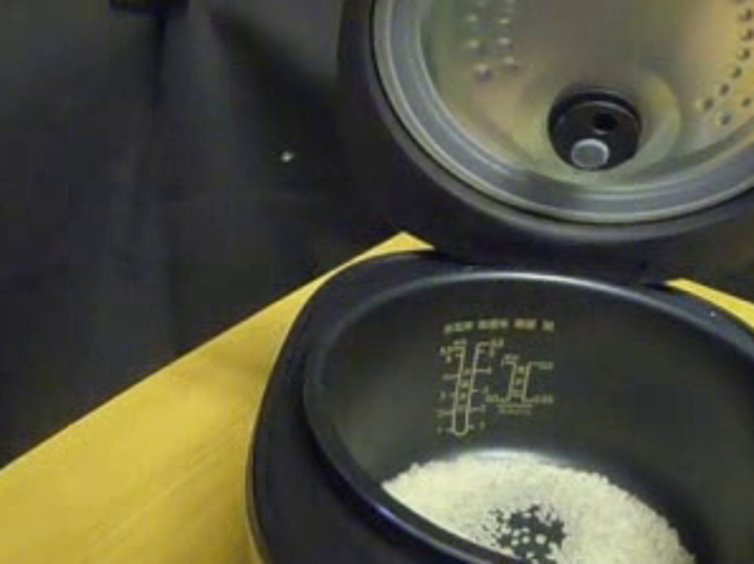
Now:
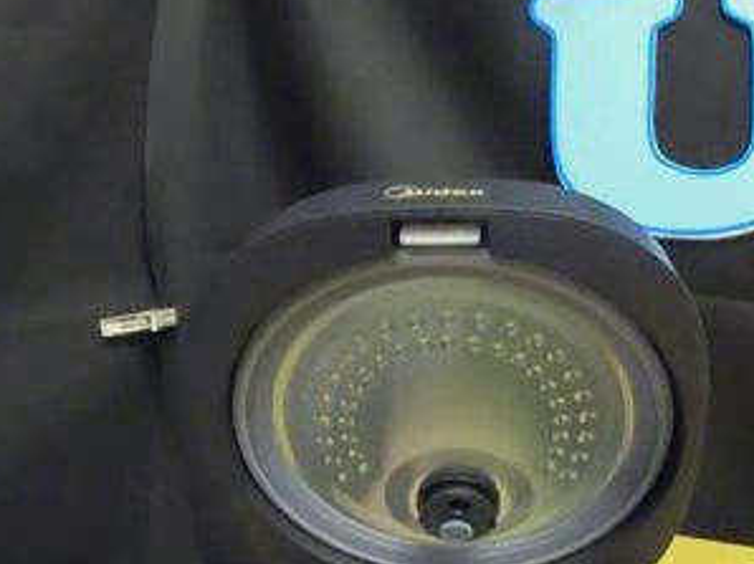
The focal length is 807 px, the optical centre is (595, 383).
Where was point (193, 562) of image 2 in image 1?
[151, 248]
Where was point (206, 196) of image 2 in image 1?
out of view
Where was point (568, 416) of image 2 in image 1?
[748, 53]
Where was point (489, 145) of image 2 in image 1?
out of view
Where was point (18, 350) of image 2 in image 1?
[20, 6]
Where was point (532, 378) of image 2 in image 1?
[728, 2]
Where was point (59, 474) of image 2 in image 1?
[30, 154]
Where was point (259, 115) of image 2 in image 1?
out of view
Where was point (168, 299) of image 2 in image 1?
out of view
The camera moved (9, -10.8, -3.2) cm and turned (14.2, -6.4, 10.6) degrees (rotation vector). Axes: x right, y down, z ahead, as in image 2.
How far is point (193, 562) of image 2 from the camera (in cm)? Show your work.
Match in image 1: (151, 248)
Lens distortion: too large to triangulate
Estimated depth ≈ 97.2 cm
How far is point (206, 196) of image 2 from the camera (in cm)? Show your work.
Match in image 1: out of view, so can't triangulate
Estimated depth ≈ 89.3 cm
